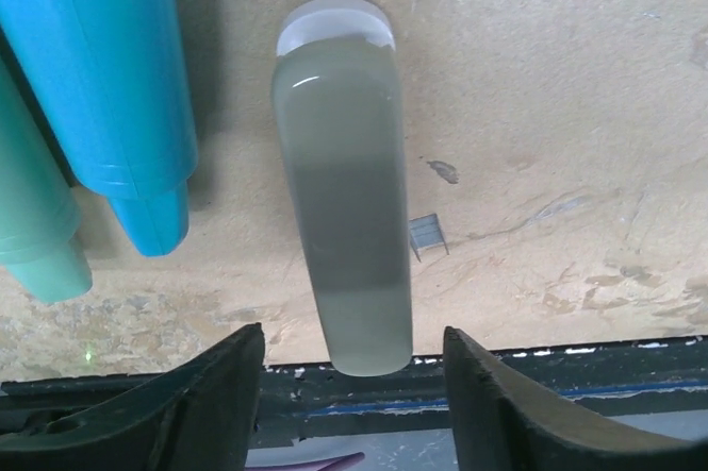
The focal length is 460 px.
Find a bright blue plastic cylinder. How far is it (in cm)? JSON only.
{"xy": [96, 47], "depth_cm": 8.7}
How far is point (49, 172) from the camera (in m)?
0.125
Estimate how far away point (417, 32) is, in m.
0.119
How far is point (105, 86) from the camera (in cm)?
9.3
